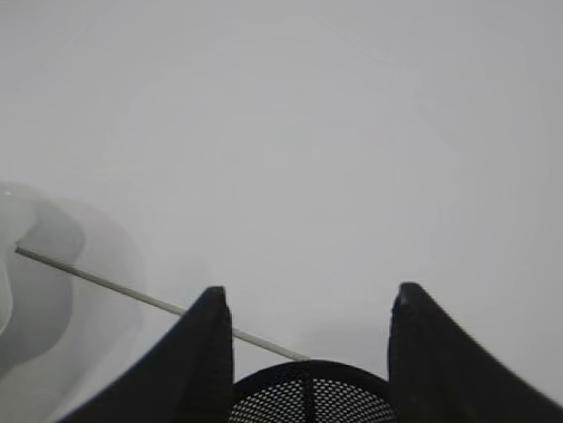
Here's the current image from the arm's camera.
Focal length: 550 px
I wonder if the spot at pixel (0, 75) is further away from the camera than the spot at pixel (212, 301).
Yep.

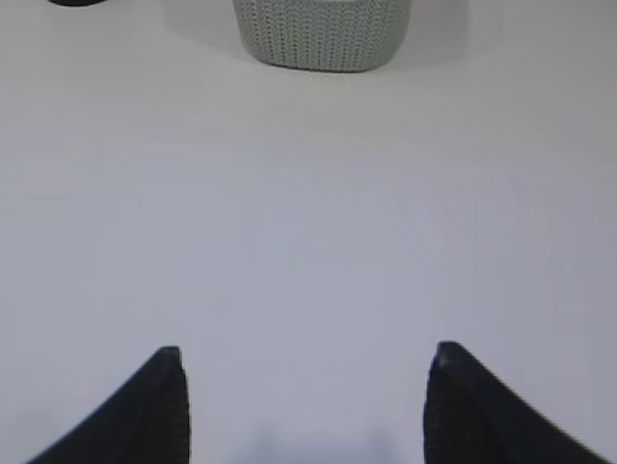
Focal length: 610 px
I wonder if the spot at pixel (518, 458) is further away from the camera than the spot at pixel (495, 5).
Nope.

